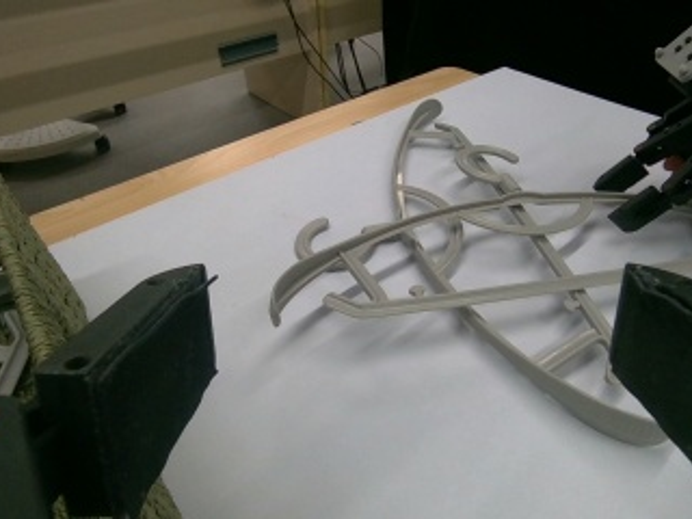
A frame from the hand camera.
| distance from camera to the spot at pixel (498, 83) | 62 centimetres |
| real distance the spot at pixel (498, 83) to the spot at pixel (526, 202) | 31 centimetres |
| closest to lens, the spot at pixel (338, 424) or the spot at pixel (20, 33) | The spot at pixel (338, 424) |
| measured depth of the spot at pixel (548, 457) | 24 centimetres |
